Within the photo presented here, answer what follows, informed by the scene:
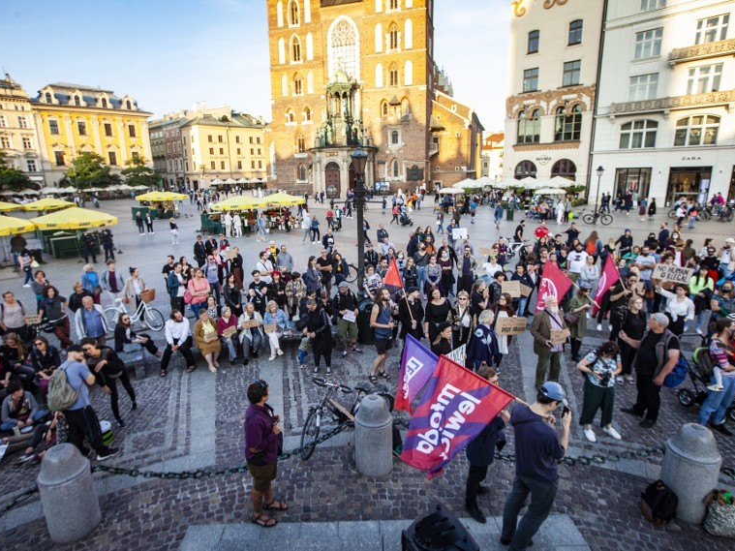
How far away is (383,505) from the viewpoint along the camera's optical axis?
528 centimetres

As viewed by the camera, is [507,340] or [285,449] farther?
[507,340]

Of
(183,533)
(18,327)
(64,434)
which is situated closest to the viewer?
(183,533)

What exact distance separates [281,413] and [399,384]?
2448 mm

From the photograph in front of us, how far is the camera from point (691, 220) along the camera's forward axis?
23165mm

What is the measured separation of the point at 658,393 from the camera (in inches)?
261

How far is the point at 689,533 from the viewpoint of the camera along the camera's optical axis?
484 cm

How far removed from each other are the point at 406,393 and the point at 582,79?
1512 inches

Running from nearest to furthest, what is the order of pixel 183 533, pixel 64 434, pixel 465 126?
1. pixel 183 533
2. pixel 64 434
3. pixel 465 126

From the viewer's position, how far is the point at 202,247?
14904 millimetres

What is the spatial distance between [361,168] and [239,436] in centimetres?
678

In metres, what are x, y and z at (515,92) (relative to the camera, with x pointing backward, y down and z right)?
(-38.57, -16.73, 13.51)

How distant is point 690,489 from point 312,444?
463 centimetres

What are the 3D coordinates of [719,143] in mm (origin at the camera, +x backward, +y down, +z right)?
(-30004, -9242, 24702)

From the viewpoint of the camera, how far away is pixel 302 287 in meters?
11.2

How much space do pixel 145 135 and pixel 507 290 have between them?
269ft

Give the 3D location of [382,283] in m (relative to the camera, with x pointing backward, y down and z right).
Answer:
(-10.76, 0.20, 0.36)

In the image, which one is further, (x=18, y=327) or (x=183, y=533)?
(x=18, y=327)

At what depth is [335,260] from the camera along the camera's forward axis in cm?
1285

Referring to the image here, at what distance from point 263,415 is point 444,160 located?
2088 inches

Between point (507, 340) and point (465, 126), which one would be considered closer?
point (507, 340)

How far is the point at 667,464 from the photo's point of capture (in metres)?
5.04

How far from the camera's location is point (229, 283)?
10.5 m
